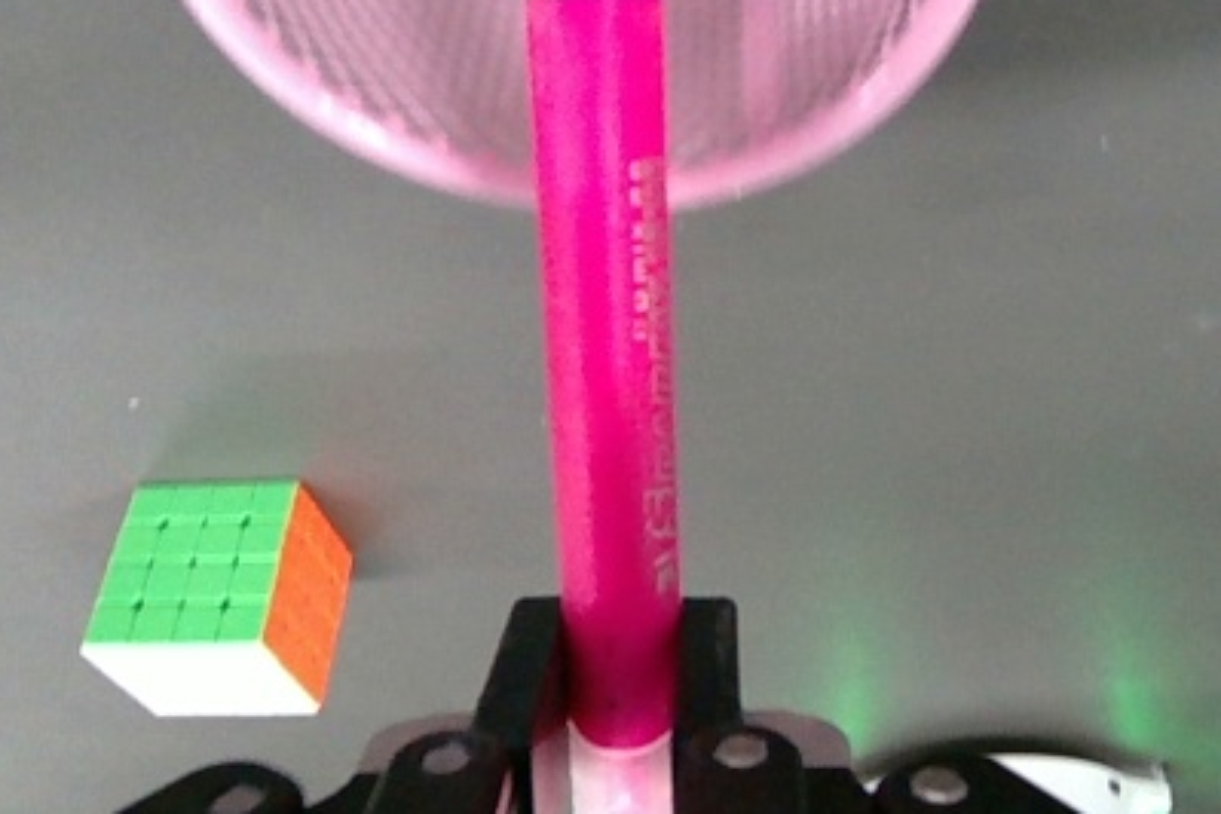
A gripper closing on the small colour cube at 218,607 needs an opening of about 8.0 cm.
The depth at the small colour cube at 218,607 is 37.9 cm.
